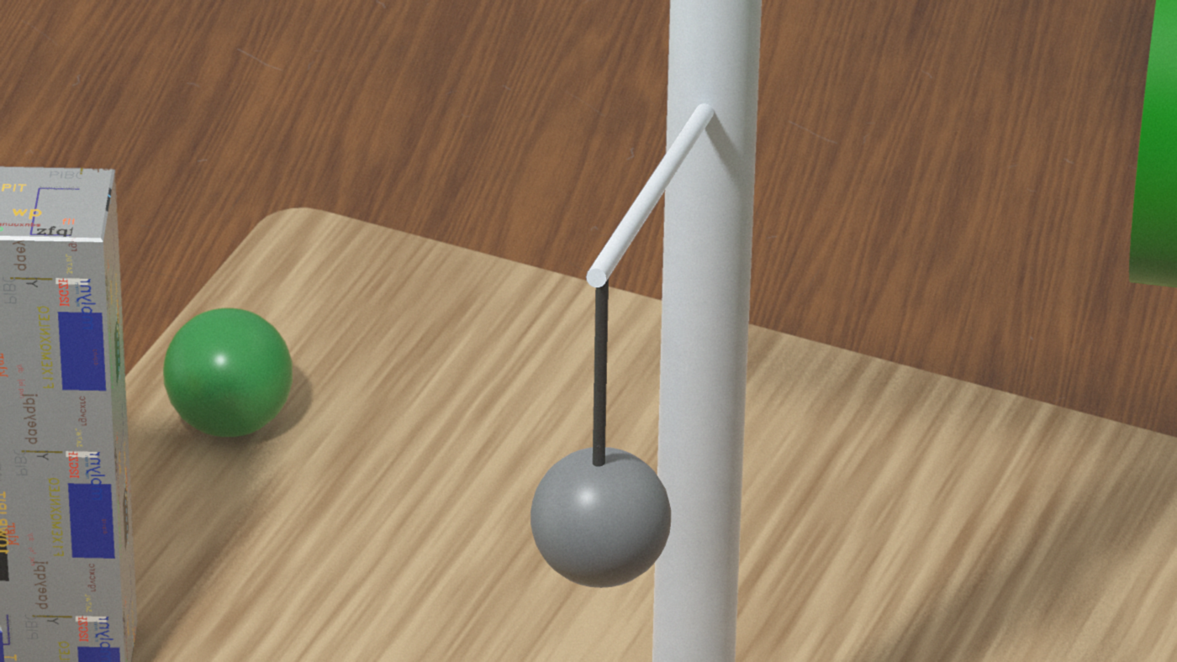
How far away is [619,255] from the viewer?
50.56 inches

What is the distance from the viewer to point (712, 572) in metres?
1.523

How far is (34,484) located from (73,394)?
38mm

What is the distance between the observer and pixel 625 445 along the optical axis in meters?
1.761

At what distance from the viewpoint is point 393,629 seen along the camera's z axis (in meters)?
1.678

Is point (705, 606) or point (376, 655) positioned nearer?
point (705, 606)

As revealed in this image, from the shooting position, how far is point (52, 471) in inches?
62.73

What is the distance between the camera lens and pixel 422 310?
5.983ft

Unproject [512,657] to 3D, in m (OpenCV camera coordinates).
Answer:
(-0.025, 0.107, 1.668)

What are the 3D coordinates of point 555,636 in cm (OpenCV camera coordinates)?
(-1.1, 10.1, 167.7)

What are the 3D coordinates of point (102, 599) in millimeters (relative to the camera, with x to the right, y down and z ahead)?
(-155, 86, 1623)

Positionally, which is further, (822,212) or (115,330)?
(822,212)

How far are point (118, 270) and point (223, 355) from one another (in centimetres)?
14.8

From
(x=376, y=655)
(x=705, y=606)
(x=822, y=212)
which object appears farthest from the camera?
(x=822, y=212)

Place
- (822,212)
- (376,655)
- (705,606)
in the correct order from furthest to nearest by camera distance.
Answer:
(822,212)
(376,655)
(705,606)

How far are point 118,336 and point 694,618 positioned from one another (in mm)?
208

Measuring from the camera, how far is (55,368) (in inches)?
61.79

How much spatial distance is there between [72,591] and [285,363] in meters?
0.156

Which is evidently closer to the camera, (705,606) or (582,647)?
(705,606)

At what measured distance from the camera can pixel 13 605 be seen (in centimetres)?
162.5

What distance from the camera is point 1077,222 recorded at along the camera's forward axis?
187.5cm

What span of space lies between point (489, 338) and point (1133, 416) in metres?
0.229
